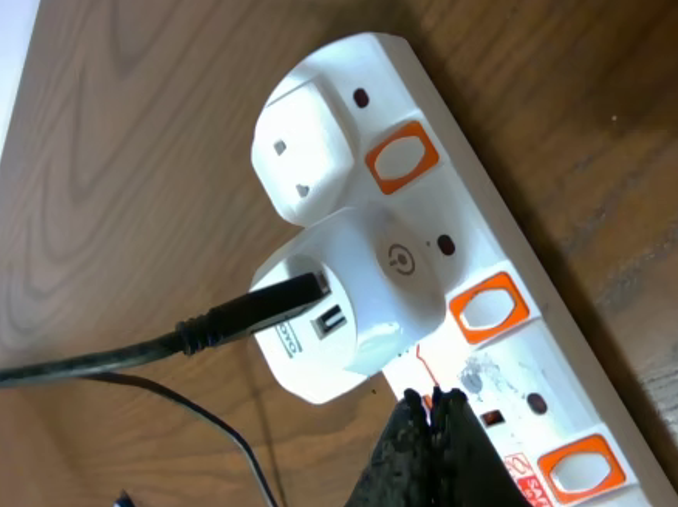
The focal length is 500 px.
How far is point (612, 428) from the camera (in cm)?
14.5
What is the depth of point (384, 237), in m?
0.138
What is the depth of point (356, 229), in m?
0.137
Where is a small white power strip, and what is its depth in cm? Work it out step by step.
Position in the image: (362, 149)
Edge pixels: (320, 402), (542, 271)
Apparent span = sqrt((542 - 320)^2 + (402 - 271)^2) = 258 px
Actual span: about 8.2 cm
Depth = focal length * actual span / apparent span = 500 * 8.2 / 258 = 15.9 cm
